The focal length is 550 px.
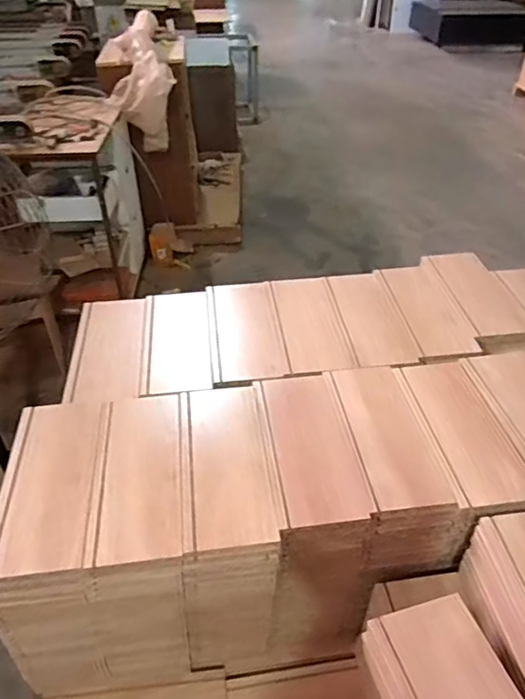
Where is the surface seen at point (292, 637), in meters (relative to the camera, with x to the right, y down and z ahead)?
(0.051, 0.486, 0.924)

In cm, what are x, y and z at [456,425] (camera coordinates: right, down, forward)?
(31.1, 12.3, 88.0)

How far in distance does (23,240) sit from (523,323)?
1.817m

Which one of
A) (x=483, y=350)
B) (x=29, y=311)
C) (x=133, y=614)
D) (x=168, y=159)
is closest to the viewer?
(x=133, y=614)

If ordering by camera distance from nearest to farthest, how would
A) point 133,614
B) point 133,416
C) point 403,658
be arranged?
point 403,658, point 133,614, point 133,416

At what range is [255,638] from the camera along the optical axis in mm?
898

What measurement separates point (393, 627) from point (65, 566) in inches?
16.18

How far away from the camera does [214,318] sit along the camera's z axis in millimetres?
1093

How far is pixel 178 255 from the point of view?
9.026ft

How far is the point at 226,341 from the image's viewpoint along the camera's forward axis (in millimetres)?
1040

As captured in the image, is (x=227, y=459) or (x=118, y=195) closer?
(x=227, y=459)

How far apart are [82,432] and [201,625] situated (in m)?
0.340

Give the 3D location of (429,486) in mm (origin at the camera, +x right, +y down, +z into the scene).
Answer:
(240, 197, 785)

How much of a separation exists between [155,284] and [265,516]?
202.4 centimetres

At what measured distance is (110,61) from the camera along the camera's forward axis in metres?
2.306

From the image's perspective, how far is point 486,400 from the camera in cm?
92.4

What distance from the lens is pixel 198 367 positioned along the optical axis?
0.985 metres

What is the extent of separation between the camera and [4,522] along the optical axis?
0.736 m

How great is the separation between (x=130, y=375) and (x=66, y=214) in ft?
4.739

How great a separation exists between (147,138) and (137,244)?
48.3 cm

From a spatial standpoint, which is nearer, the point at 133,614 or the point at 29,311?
the point at 133,614

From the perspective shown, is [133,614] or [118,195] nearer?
[133,614]

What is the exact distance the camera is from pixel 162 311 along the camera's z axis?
110.6 centimetres
